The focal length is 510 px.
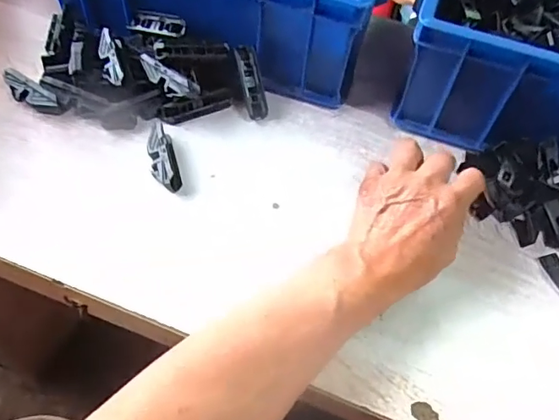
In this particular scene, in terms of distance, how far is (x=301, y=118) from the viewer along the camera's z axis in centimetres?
52.6

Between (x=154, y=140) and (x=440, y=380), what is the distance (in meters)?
0.315

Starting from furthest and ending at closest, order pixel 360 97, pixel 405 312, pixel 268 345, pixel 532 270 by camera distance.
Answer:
pixel 360 97
pixel 532 270
pixel 405 312
pixel 268 345

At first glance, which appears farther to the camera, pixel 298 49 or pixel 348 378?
pixel 298 49

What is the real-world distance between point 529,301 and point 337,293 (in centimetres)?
17.9

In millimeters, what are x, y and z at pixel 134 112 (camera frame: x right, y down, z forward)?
(-141, -95, 495)

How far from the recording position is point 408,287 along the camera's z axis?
1.255ft

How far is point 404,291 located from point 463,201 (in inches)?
3.34

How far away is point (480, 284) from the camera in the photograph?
42.6cm

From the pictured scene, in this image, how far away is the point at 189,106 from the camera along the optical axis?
1.656 ft

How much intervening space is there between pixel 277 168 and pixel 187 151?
3.47 inches

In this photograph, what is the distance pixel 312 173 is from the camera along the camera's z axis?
490 mm

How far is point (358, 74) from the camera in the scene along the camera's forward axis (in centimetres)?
55.9

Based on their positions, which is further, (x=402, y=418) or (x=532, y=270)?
(x=532, y=270)

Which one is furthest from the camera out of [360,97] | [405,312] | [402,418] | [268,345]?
[360,97]

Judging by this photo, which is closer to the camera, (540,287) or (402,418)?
(402,418)

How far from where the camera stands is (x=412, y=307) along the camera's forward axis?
40.3 centimetres

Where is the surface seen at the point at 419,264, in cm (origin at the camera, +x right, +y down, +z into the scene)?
(10.6, 4.1, 38.5)

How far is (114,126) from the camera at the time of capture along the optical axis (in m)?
0.494

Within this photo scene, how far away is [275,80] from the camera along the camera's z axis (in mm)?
525

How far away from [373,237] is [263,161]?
149 mm

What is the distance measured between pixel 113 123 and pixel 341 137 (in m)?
0.224

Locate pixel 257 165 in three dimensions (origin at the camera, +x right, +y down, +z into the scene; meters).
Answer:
(-0.021, -0.043, 0.491)
